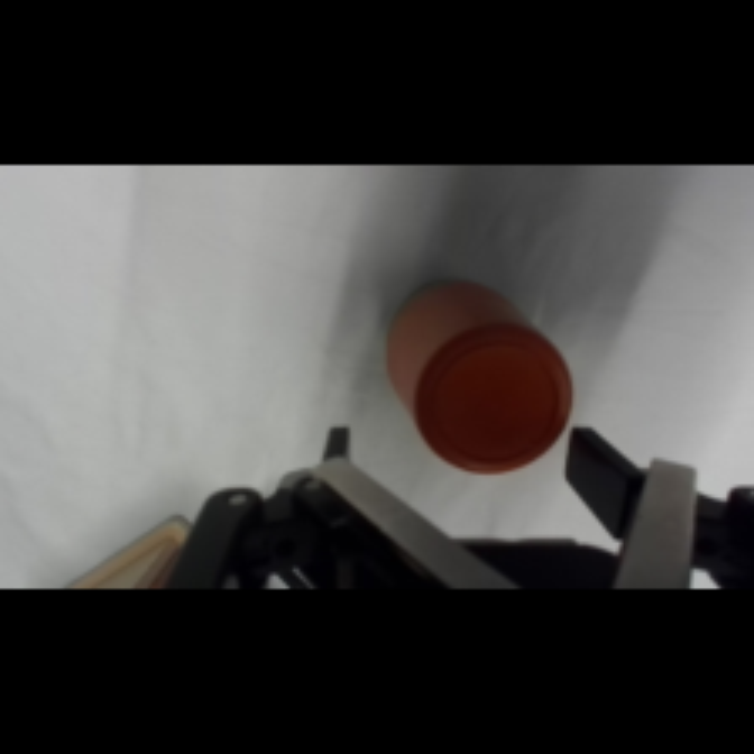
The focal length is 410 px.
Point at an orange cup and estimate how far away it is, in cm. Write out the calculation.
Position in the image: (486, 392)
Edge pixels: (420, 434), (530, 324)
Apparent span = √((530 − 420)² + (434 − 324)²) = 156 px
True span ≈ 6.1 cm
Distance from the camera = focal length × true span ÷ apparent span = 410 × 6.1 ÷ 156 = 16.0 cm
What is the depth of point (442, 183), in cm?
21.6
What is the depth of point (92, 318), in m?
0.241
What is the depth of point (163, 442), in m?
0.260
